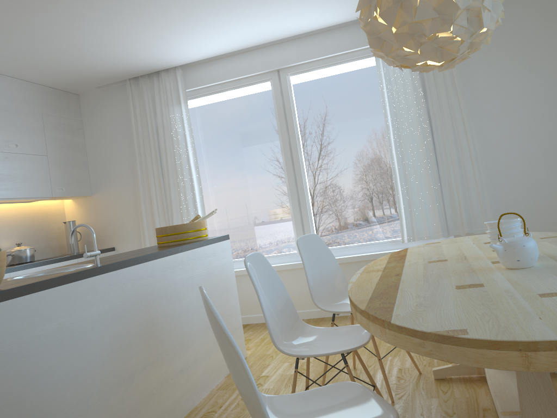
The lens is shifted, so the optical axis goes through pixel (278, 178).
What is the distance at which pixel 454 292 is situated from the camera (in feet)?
5.24

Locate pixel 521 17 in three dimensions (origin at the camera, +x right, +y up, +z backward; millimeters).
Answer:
(2089, 1383, -4141)

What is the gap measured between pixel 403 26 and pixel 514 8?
2.80 metres

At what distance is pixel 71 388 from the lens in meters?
1.98

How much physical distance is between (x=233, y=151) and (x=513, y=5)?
289cm

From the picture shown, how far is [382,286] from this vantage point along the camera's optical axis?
1890 mm

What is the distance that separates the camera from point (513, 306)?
132cm

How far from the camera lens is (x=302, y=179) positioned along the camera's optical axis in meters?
4.74

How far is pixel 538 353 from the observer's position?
103 centimetres

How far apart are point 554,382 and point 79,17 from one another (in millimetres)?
3794

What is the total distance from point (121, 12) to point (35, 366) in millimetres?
2620

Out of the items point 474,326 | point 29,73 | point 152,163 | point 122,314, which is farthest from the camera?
point 152,163

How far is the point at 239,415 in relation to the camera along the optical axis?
2.65 m

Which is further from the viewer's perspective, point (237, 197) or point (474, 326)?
point (237, 197)

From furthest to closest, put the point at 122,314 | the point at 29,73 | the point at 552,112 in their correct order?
the point at 29,73
the point at 552,112
the point at 122,314

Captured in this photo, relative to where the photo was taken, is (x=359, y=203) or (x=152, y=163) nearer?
(x=359, y=203)

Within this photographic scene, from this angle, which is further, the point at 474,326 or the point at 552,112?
the point at 552,112

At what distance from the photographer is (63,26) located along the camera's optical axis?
3.65m

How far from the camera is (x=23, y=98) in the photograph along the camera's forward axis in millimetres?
4645

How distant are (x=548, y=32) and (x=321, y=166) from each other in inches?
89.2

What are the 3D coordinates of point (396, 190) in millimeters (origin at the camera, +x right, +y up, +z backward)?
(1074, -111, -4389)

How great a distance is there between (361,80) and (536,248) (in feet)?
10.1

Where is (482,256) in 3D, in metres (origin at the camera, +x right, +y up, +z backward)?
(0.95, -0.36, -2.23)
